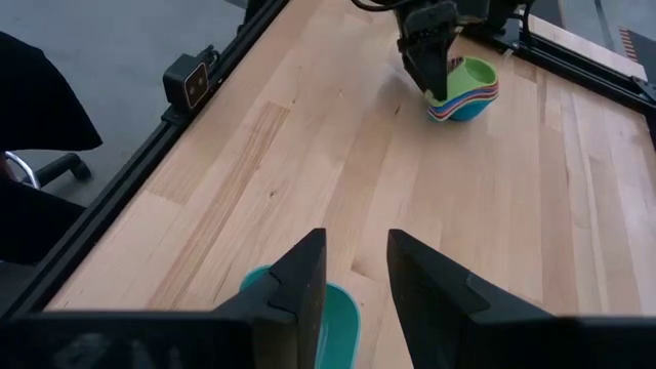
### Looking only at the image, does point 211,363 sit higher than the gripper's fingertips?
No.

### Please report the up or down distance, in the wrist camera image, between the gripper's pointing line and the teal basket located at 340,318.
0.159 m down in the wrist view.

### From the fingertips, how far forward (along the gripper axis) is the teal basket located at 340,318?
Roughly 0.136 m.

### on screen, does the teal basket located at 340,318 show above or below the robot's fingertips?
The teal basket located at 340,318 appears below the robot's fingertips in the camera image.

